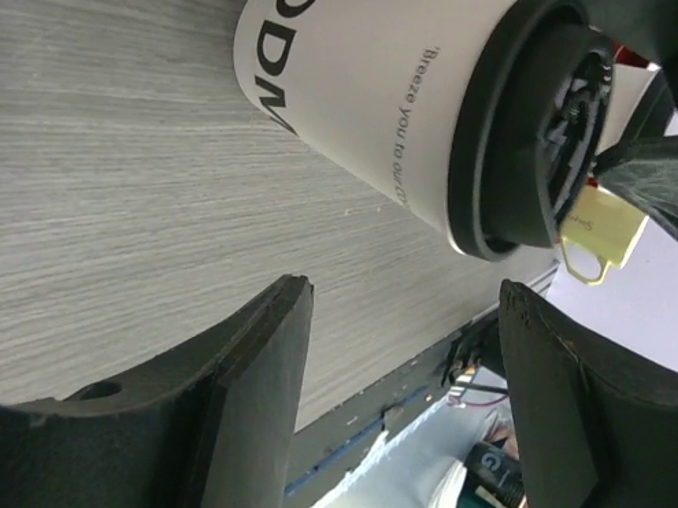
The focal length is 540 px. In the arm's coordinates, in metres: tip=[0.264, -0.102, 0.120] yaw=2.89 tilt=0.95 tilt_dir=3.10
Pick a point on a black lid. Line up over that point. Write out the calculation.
Black lid: pixel (533, 110)
Going straight down, the gripper lands at: (162, 155)
Offset right in the image ~ 0.042 m
Offset up in the image ~ 0.040 m
Image right, in the arm's axes = (cos(yaw), sin(yaw)) = (cos(2.89), sin(2.89)) = (-0.969, 0.249)
Image up, in the arm's axes = (-sin(yaw), cos(yaw)) = (-0.249, -0.969)
Move = offset right * image right + offset up * image up = 0.042 * (-0.969, 0.249) + 0.040 * (-0.249, -0.969) = (-0.051, -0.028) m
Goal = tip + move = (0.264, -0.102) + (-0.051, -0.028) = (0.213, -0.130) m
Length of the move = sqrt((-0.051)**2 + (-0.028)**2) = 0.058 m
Lined up before moving (within 0.02 m)? 0.058 >= 0.02, so no
